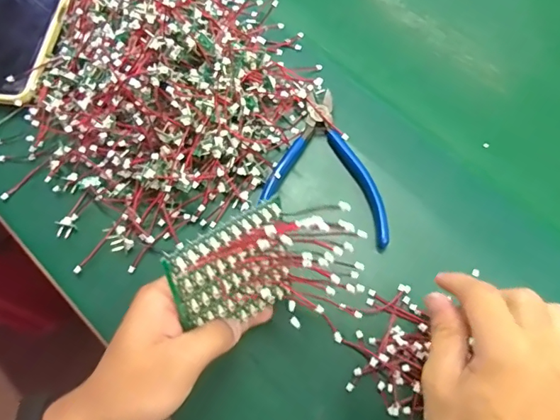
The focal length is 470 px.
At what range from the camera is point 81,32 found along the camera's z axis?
422 mm

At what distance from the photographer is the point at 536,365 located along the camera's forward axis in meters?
0.227

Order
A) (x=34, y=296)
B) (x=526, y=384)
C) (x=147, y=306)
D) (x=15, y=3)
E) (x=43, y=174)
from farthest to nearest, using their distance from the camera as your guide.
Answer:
(x=34, y=296) > (x=15, y=3) > (x=43, y=174) > (x=147, y=306) > (x=526, y=384)

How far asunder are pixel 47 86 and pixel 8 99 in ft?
0.112

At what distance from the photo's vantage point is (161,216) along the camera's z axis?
0.370 metres

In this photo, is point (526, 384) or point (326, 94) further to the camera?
point (326, 94)

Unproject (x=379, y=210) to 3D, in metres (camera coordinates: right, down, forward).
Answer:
(0.077, 0.000, 0.364)

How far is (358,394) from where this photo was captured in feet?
1.081

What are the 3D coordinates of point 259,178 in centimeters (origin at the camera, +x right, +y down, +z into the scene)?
(-1.7, -2.6, 38.0)

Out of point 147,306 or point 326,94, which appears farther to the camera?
point 326,94

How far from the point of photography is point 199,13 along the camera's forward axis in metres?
0.392

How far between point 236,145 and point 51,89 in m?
0.177

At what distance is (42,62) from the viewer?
41.7 centimetres

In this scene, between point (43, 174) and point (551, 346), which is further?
point (43, 174)

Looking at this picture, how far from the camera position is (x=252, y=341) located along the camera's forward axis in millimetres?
350

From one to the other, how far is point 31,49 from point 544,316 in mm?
449

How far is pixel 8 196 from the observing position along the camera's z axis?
38.6cm

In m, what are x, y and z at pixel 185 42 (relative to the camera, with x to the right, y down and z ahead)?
(-0.075, -0.133, 0.374)

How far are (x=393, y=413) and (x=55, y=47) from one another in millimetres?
417

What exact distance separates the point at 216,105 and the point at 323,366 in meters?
0.215

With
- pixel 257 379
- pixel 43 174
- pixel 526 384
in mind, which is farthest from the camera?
pixel 43 174

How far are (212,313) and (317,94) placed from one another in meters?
0.212

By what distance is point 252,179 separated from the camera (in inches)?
14.92
